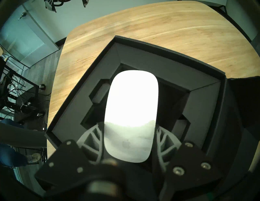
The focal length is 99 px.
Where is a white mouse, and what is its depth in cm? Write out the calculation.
Location: (131, 107)
Endpoints: (125, 160), (136, 70)
Span in the image = sqrt((136 - 125)^2 + (160 - 70)^2) = 91 px
Real span: about 10.8 cm
Distance = focal length * real span / span in the image = 99 * 10.8 / 91 = 11.7 cm
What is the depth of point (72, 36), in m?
0.49
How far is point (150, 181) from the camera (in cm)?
10.5
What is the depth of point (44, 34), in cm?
132.0
